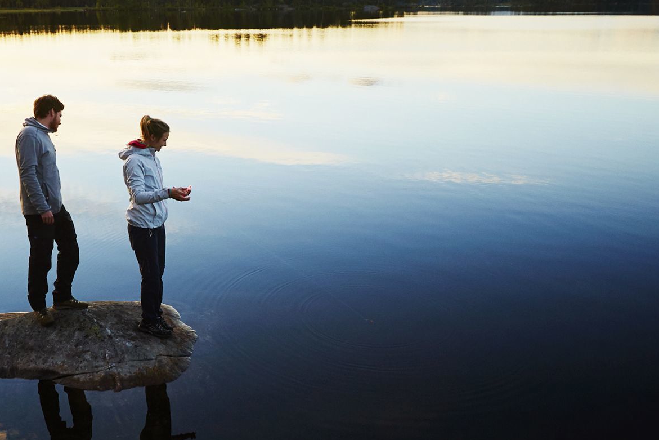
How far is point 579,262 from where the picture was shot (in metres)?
15.1

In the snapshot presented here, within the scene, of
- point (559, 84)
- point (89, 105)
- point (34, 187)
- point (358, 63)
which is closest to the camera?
point (34, 187)

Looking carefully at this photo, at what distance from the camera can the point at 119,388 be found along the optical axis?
9340 mm

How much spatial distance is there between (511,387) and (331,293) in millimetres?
3975

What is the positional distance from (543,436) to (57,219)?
7.55m

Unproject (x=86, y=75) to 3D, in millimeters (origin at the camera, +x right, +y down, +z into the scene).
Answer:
(-17638, -10540, 45516)

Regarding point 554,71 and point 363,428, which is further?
point 554,71

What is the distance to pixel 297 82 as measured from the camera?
42.5 metres

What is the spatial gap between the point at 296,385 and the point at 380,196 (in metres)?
10.5

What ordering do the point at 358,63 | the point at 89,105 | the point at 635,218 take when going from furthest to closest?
1. the point at 358,63
2. the point at 89,105
3. the point at 635,218

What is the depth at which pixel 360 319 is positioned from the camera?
11847mm

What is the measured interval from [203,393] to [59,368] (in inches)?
90.4

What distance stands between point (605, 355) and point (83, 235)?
447 inches

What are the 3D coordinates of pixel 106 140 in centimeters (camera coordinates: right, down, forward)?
(-899, -321, 2518)

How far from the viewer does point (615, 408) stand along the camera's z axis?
978 centimetres

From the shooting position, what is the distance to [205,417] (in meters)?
8.85

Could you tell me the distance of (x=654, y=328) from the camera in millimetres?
12246

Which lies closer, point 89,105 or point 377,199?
point 377,199

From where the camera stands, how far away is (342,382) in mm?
9837

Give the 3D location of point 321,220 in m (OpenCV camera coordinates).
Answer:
(-0.27, 0.01, 17.28)

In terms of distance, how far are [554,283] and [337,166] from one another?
10.2 metres

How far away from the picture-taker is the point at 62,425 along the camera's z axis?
8.40 metres
